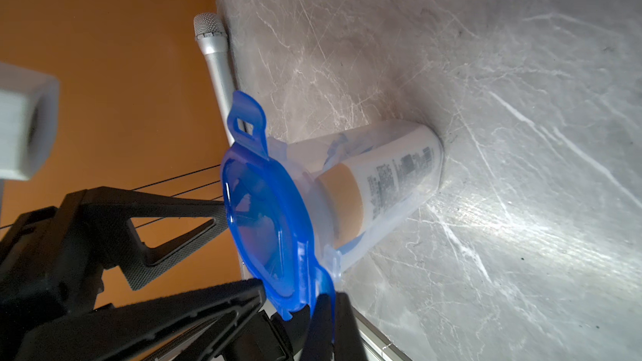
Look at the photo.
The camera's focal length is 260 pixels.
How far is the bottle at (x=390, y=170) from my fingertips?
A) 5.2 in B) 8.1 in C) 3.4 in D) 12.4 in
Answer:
C) 3.4 in
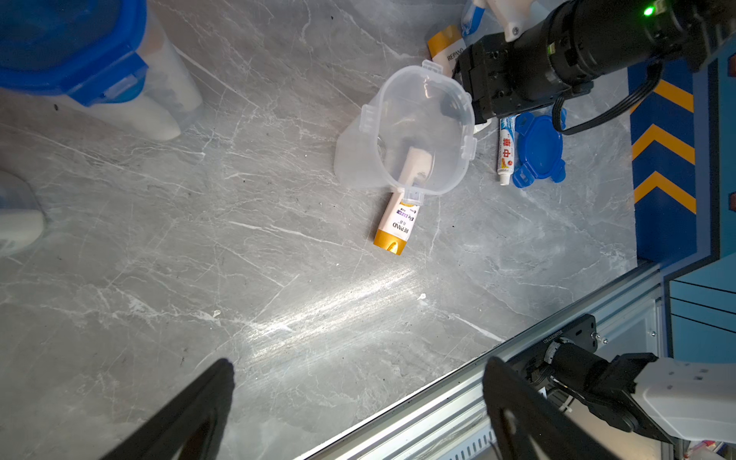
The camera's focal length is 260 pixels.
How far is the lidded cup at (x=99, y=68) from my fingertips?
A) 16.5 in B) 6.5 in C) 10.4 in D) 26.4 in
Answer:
B) 6.5 in
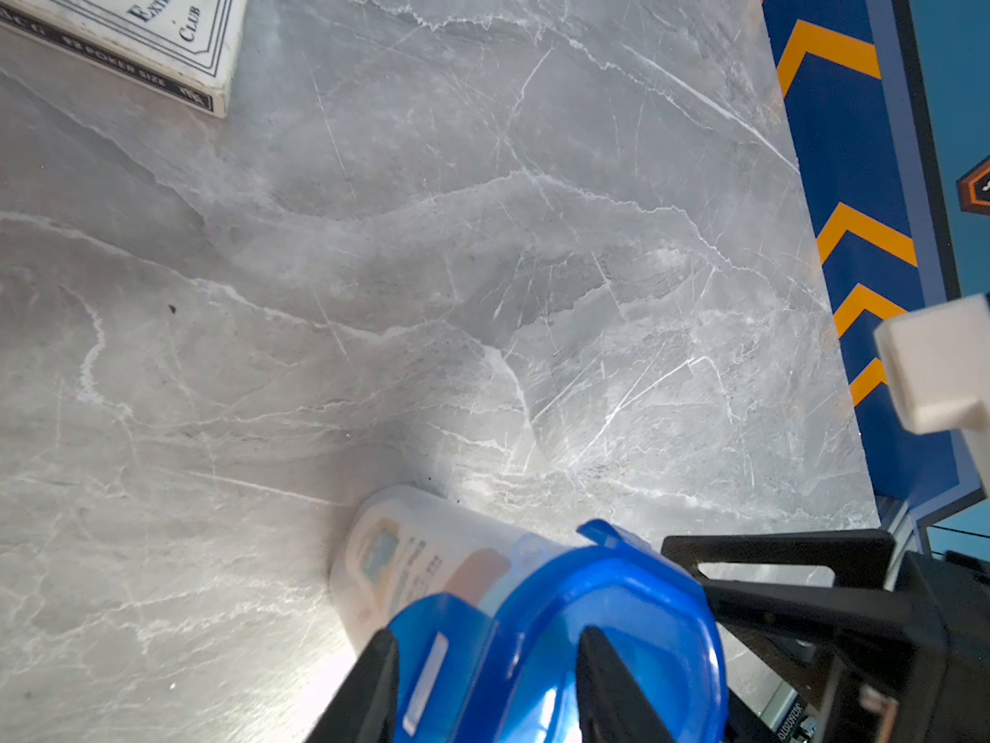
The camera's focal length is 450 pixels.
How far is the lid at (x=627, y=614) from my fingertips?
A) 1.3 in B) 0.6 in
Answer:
A) 1.3 in
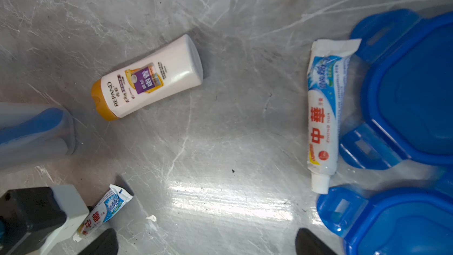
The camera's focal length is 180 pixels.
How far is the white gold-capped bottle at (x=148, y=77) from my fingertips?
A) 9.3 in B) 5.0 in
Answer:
B) 5.0 in
